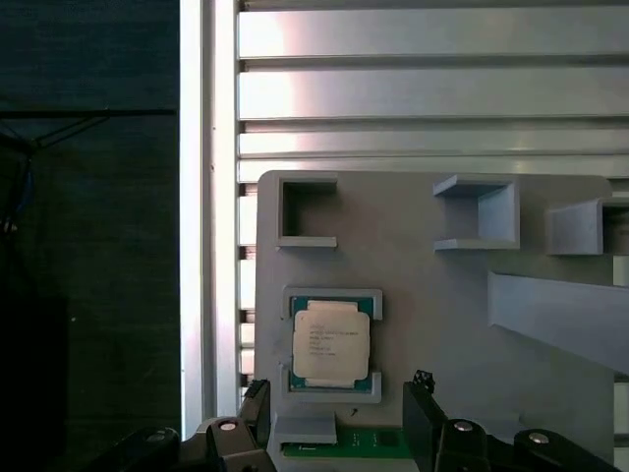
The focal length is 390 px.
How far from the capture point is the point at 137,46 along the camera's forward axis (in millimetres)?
1111

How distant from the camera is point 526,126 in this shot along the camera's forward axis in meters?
0.245

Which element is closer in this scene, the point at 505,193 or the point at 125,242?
the point at 505,193

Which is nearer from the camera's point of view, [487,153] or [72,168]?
[487,153]

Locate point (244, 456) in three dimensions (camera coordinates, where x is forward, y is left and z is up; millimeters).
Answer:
(90, 16, -50)

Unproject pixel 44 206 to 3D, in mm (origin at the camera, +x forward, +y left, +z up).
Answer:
(1107, 772, 102)

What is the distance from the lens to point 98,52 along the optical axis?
111.7 centimetres

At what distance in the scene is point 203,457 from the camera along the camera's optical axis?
0.325 ft

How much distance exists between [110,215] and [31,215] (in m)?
0.232

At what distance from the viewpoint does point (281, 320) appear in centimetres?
22.6

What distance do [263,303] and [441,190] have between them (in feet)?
0.408

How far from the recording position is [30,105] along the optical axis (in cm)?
112.1

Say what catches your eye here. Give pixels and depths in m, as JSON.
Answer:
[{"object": "cpu", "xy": [333, 344], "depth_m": 0.221}]

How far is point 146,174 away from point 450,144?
1029mm

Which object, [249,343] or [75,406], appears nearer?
[249,343]

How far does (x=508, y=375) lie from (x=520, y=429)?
1.18 inches

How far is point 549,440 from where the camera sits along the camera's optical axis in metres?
0.102

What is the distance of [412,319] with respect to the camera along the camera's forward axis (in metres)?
0.236
